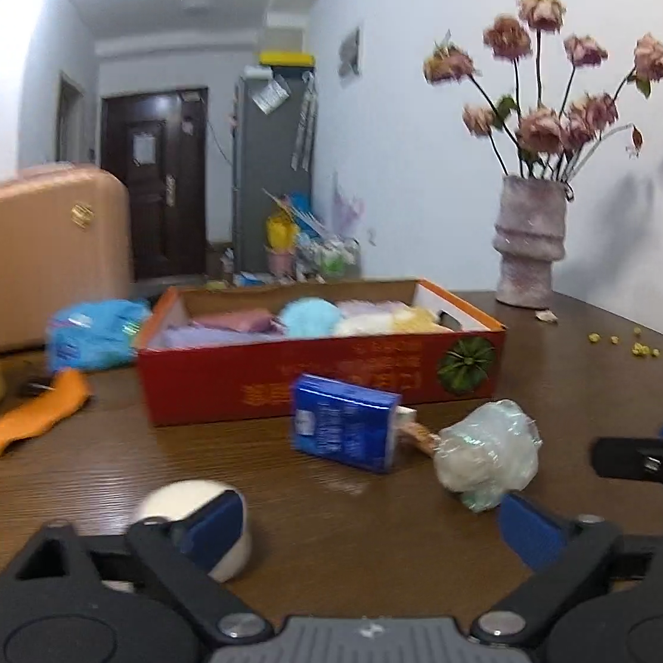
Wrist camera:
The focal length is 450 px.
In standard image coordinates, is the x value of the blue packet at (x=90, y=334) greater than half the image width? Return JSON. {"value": "no"}
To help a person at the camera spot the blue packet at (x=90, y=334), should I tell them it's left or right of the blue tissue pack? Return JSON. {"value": "left"}
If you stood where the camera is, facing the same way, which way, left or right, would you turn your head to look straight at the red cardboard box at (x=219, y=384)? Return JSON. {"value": "left"}
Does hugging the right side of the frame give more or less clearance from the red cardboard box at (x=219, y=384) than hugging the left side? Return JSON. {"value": "more"}
